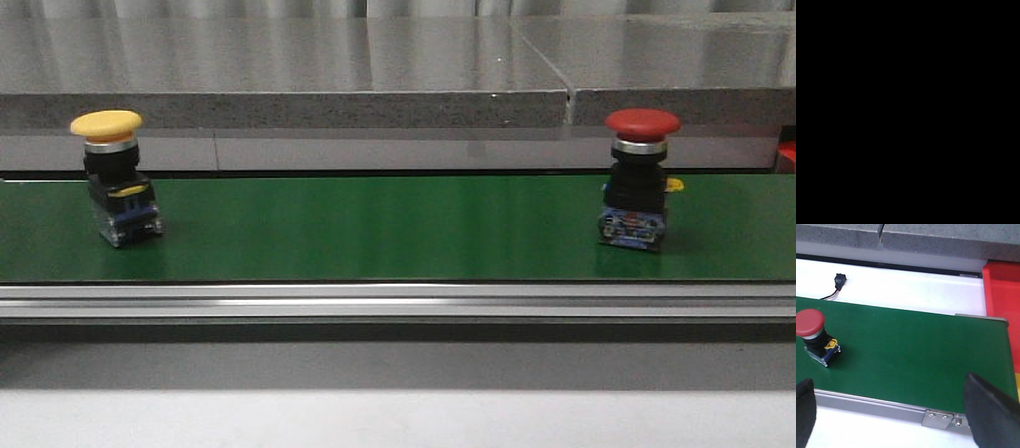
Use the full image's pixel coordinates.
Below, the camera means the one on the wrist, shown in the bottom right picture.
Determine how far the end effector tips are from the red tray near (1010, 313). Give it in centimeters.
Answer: 40.3 cm
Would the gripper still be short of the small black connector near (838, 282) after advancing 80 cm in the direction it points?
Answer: no
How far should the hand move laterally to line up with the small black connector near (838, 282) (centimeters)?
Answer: left 10.9 cm
